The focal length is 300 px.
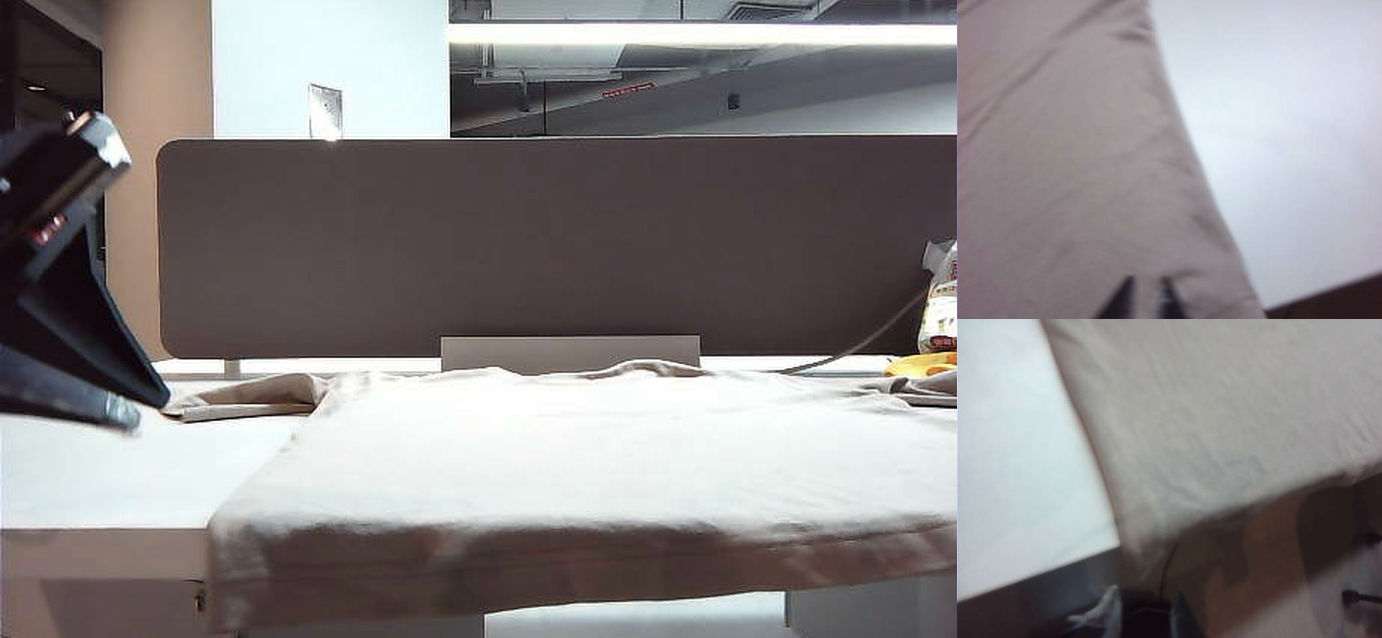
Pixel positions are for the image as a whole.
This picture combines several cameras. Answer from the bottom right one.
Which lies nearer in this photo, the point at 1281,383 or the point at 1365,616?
the point at 1281,383

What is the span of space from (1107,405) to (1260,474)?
12.0 centimetres

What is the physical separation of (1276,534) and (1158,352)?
107.1cm

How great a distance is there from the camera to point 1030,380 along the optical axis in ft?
0.53

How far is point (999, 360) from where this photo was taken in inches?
6.19

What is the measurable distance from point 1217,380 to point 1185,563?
78.6 centimetres

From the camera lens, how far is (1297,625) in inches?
43.29

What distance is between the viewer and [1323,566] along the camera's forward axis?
4.061 ft

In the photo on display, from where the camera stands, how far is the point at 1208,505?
0.19m

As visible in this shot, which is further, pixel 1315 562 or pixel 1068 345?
pixel 1315 562

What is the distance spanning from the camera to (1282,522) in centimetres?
119.2

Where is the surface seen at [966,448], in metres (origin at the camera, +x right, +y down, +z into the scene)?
(-0.095, -0.014, 0.138)

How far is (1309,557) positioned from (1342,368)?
3.426ft

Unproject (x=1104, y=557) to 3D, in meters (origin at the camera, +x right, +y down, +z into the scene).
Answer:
(-0.037, 0.041, 0.159)

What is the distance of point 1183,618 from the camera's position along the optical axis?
0.08 metres

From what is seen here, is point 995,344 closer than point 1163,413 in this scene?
Yes

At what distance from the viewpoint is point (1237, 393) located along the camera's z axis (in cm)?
23.8
